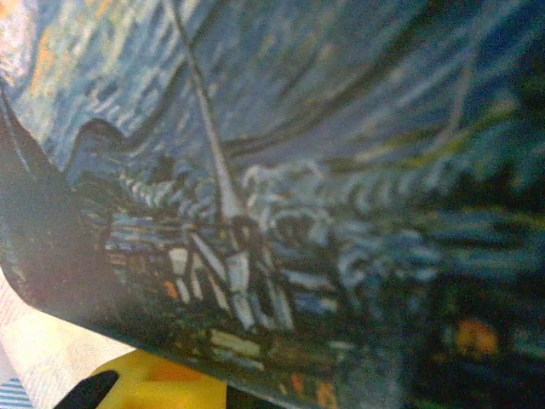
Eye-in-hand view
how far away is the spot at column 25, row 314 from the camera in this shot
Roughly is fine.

0.40 meters

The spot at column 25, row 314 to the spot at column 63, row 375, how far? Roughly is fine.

0.09 meters

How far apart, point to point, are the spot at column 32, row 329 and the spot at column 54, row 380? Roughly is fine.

0.07 meters

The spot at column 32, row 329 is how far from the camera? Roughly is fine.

0.40 meters

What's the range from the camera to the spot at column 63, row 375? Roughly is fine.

0.38 meters

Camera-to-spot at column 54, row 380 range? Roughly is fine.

0.41 meters

